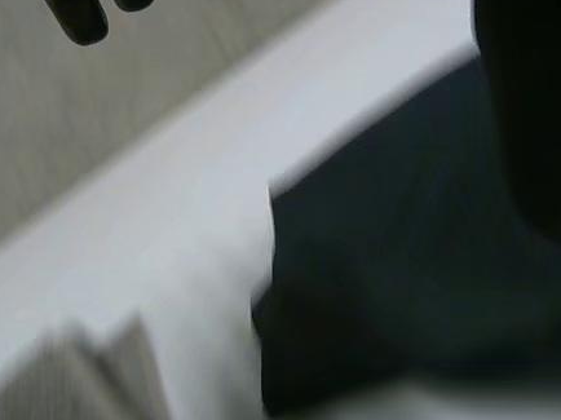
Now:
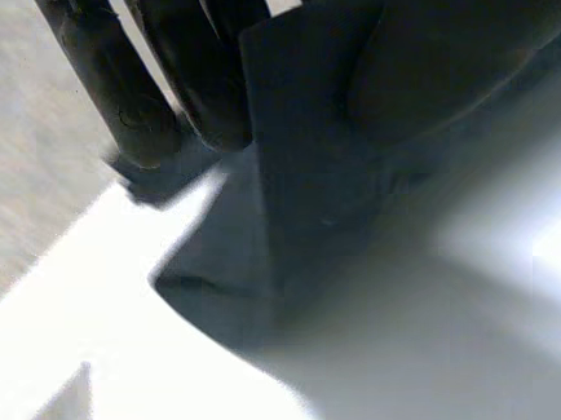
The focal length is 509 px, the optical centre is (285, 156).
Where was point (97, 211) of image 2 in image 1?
[110, 174]
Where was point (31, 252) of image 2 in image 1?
[38, 202]
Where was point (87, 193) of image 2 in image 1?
[100, 154]
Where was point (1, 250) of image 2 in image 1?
[11, 195]
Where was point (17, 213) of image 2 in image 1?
[31, 163]
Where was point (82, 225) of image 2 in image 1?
[94, 185]
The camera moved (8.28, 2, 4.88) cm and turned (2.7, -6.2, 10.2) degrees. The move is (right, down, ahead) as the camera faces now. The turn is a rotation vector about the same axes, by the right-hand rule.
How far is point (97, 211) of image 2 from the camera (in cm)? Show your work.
Same point in image 1: (110, 174)
Lens distortion: small
Without the rotation = (110, 174) rotated by (-2.7, 6.2, -10.2) degrees = (177, 222)
Parallax in x = 177 - 97 = 80 px
Pixels from centre = 177 - 285 = -108 px
Depth = (focal length * move right - pixels from centre * move ahead) / parallax = (509 * 8.28 - (-108) * 4.88) / 80 = (4214.52 - (-527.04)) / 80 = 4741.56 / 80 = 59.3 cm
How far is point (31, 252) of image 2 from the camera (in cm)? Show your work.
Same point in image 1: (38, 202)
Lens distortion: small
Without the rotation = (38, 202) rotated by (-2.7, 6.2, -10.2) degrees = (115, 260)
Parallax in x = 115 - 31 = 84 px
Pixels from centre = 115 - 285 = -170 px
Depth = (focal length * move right - pixels from centre * move ahead) / parallax = (509 * 8.28 - (-170) * 4.88) / 84 = (4214.52 - (-829.6)) / 84 = 5044.12 / 84 = 60.0 cm
